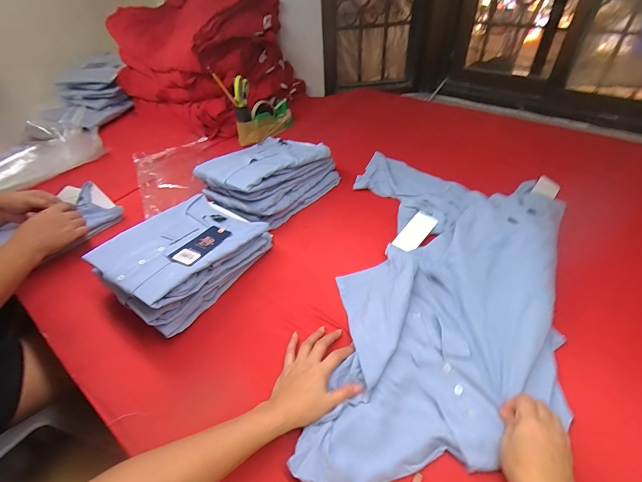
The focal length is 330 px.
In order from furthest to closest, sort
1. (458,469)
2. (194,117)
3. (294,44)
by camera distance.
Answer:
1. (294,44)
2. (194,117)
3. (458,469)

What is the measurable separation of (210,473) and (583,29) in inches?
57.09

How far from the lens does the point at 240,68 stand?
1.006 metres

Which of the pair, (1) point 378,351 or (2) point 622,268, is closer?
(1) point 378,351

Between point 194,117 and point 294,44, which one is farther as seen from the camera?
point 294,44

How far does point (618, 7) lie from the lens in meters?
1.053

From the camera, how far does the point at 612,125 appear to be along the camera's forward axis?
3.650 feet

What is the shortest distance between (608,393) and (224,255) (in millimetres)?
630

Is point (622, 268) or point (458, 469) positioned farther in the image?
point (622, 268)

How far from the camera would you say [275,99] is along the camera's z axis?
3.683 ft

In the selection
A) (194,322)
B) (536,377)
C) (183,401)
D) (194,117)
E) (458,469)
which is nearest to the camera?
(458,469)

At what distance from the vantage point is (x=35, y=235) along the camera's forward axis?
65.3 cm

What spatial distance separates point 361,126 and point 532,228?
60.9 cm

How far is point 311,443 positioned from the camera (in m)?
0.416

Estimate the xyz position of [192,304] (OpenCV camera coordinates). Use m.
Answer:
(-0.221, 0.109, 0.561)

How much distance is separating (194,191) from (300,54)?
729 mm

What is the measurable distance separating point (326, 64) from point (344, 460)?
1.304 m

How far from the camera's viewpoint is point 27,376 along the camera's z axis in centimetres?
68.8

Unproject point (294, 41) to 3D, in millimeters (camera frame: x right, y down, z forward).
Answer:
(-96, -725, 1185)

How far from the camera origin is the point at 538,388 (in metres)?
0.438

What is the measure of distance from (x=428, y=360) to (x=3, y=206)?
3.169 ft

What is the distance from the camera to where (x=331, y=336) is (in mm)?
521

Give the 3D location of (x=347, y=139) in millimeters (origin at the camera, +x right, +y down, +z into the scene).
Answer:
(82, -309, 989)
